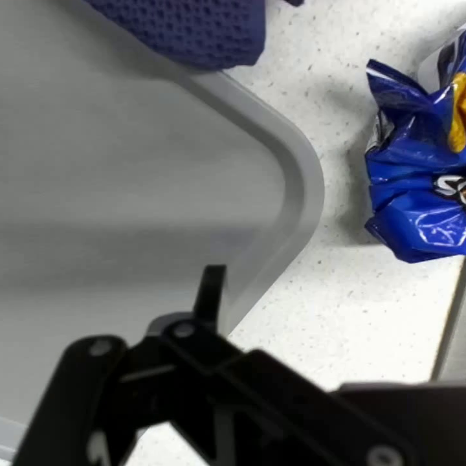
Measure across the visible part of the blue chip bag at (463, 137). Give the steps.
Physical size ≈ 11.2 cm
Edge pixels: (463, 27), (463, 255)
Size in pixels = 255 - 27 = 228 px
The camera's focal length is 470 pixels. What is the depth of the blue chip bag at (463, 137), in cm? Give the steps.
Distance = focal length × physical size / size in pixels = 470 × 11.2 / 228 = 23.1 cm
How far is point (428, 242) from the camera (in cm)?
24.8
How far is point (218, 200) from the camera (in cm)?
27.8
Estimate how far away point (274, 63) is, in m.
0.247
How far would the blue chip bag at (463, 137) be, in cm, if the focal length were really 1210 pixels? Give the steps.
Distance = focal length × physical size / size in pixels = 1210 × 11.2 / 228 = 59.4 cm
